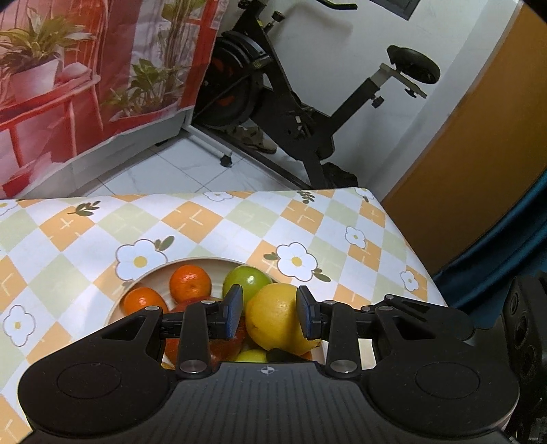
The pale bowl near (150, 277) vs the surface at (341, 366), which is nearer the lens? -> surface at (341, 366)
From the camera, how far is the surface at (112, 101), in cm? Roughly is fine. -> 64
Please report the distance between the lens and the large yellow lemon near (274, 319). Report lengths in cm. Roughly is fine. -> 16
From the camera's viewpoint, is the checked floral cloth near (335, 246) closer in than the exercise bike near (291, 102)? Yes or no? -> yes
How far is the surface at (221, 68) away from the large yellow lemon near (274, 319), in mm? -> 1147
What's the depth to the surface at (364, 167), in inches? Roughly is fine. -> 50
